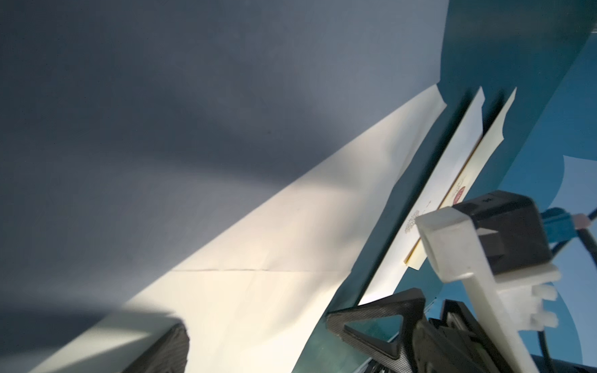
- camera to the spot at pixel (430, 83) distance pls
(A) 27 cm
(B) 14 cm
- (B)
- Need depth of the spot at pixel (219, 104) from the camera.
(A) 7 cm
(B) 14 cm
- (A)
- I want to know how far the spot at pixel (181, 247) is from the camera.
(A) 12 cm
(B) 8 cm
- (B)
- which one is more distant the spot at pixel (180, 228) or the spot at pixel (485, 150)
(A) the spot at pixel (180, 228)
(B) the spot at pixel (485, 150)
- (B)
- Where along the depth axis is the spot at pixel (443, 265), counting from the camera?
(A) 11 cm
(B) 7 cm
- (A)
- Tell me the distance from the viewpoint to the spot at pixel (270, 128).
(A) 5 cm
(B) 8 cm
- (B)
